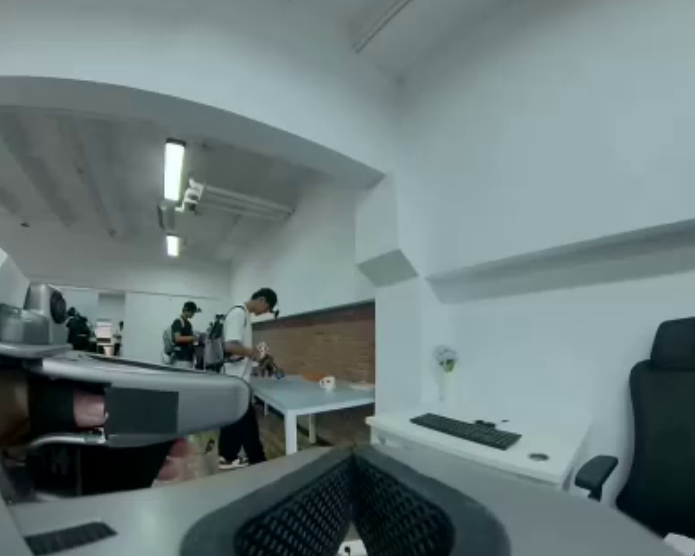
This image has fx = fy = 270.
depth reading for the keyboard seen at 463,429: 76.3 centimetres
